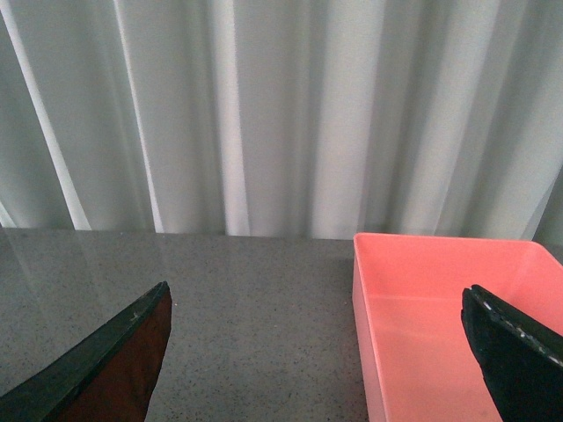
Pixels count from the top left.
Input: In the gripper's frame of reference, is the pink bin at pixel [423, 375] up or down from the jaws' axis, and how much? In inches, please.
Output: down 11.7 inches
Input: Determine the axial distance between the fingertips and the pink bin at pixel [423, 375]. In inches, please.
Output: 7.2 inches
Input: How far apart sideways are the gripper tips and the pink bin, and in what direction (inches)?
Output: right 6.2 inches
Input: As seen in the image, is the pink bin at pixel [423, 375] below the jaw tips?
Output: yes
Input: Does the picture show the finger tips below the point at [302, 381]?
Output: no
